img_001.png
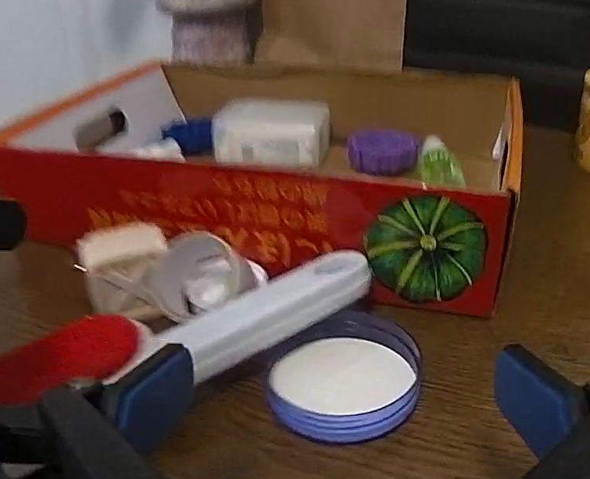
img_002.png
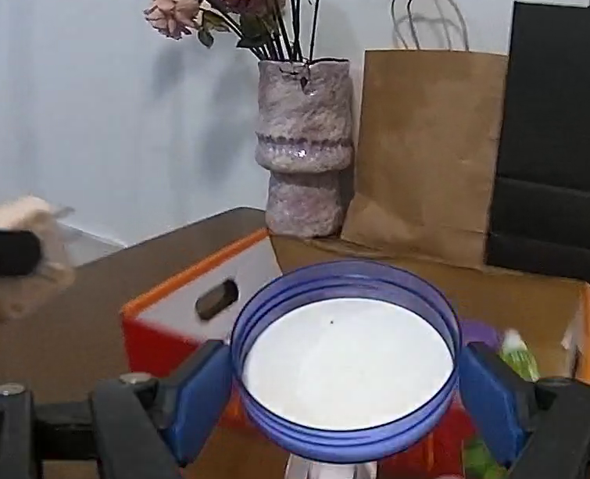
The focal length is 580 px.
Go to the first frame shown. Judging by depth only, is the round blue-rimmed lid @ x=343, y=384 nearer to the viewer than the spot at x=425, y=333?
Yes

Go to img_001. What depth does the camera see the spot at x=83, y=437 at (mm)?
77

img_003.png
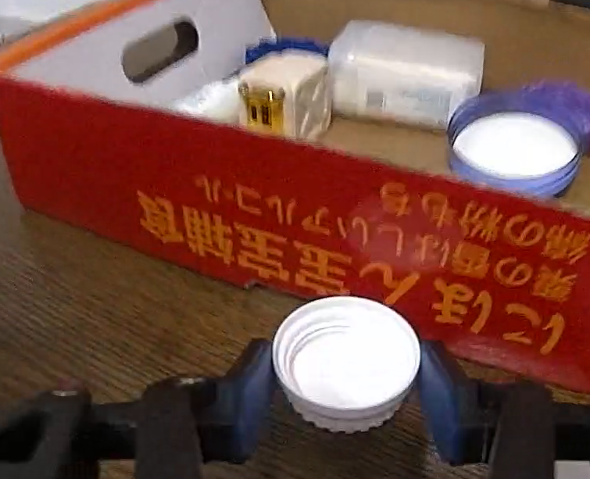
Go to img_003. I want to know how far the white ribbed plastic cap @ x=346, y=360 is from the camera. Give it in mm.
142

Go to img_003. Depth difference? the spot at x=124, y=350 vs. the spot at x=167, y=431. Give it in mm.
113

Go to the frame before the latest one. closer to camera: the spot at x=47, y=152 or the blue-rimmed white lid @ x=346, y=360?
blue-rimmed white lid @ x=346, y=360

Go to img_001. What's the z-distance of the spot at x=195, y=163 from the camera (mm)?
293

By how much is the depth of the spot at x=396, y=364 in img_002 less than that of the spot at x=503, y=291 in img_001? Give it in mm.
158

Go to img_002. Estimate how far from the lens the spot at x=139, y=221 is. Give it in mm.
1171

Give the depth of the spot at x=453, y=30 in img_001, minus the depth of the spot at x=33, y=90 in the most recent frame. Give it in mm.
346

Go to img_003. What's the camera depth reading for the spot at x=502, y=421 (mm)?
81

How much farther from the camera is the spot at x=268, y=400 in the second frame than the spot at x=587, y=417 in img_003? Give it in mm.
55

